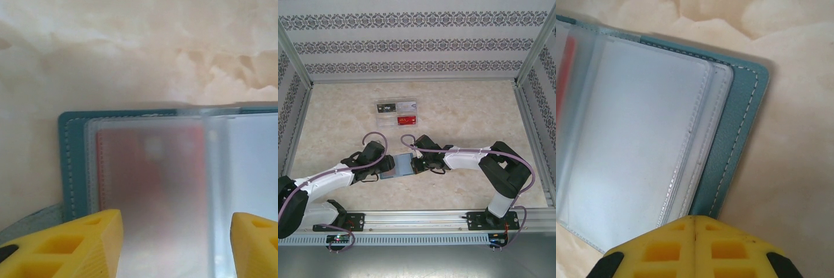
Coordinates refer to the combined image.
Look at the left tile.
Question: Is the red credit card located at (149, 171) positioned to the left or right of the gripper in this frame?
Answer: left

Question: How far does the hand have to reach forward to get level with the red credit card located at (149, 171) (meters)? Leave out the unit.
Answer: 0.03

